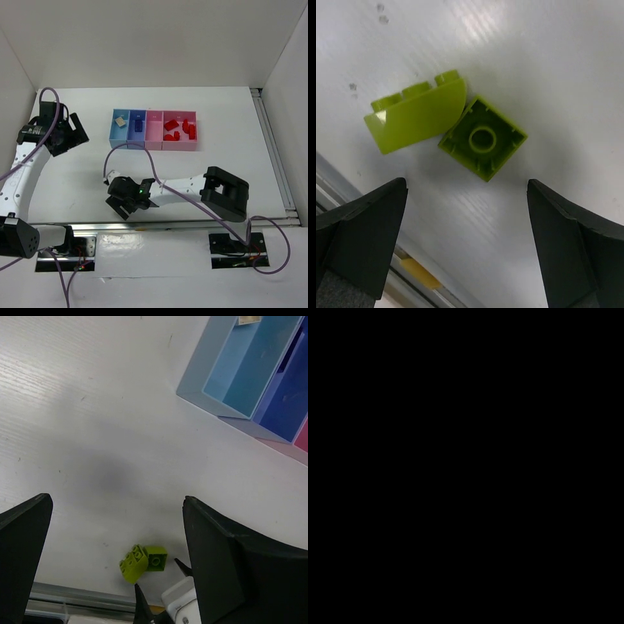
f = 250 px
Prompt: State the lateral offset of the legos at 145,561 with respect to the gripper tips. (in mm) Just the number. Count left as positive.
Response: -36

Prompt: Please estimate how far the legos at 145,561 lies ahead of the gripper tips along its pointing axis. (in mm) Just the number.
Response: 50

